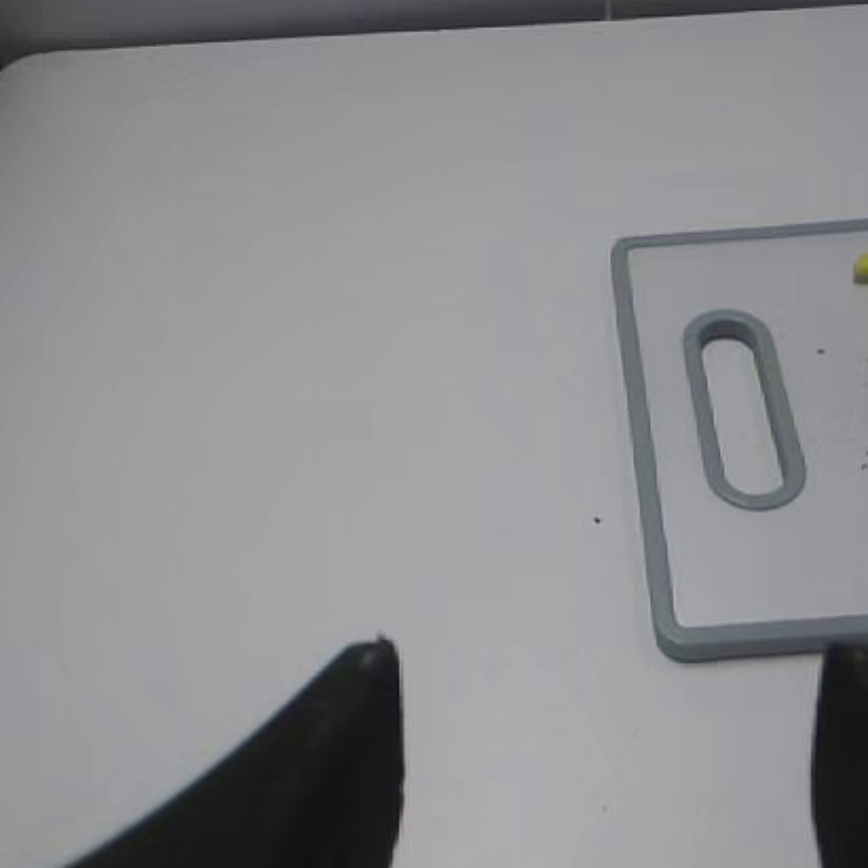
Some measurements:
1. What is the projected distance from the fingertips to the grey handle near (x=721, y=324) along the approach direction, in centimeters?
35.3 cm
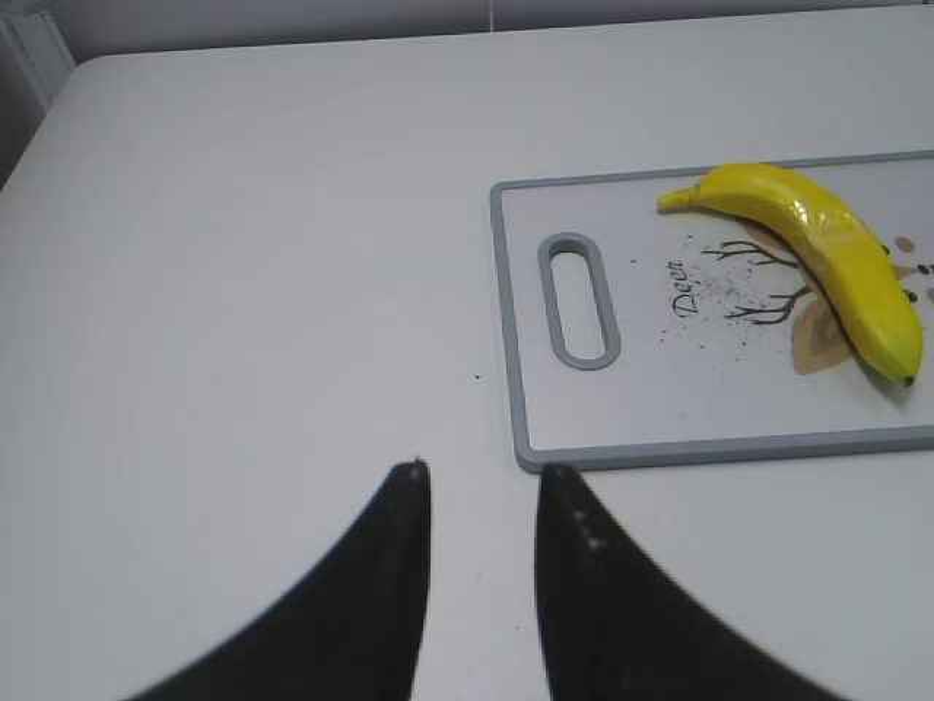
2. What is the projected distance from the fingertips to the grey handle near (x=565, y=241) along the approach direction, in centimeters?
35.5 cm
